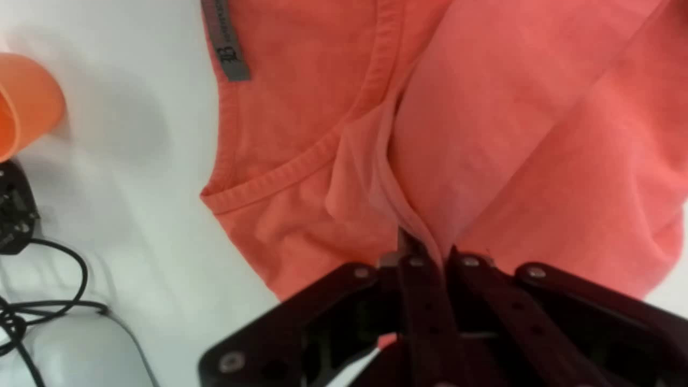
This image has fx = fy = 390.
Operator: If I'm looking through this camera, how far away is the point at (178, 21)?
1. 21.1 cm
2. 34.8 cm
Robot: 1
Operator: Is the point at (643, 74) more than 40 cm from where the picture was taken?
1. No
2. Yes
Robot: 1
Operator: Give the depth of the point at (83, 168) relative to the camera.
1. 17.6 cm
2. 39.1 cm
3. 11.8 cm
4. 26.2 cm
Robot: 4
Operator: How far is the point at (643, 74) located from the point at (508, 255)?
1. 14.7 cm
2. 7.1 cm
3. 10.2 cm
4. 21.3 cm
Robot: 3
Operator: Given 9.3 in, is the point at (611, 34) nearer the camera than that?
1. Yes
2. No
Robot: 1
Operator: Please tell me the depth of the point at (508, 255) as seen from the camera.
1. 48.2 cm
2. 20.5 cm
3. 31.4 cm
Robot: 2
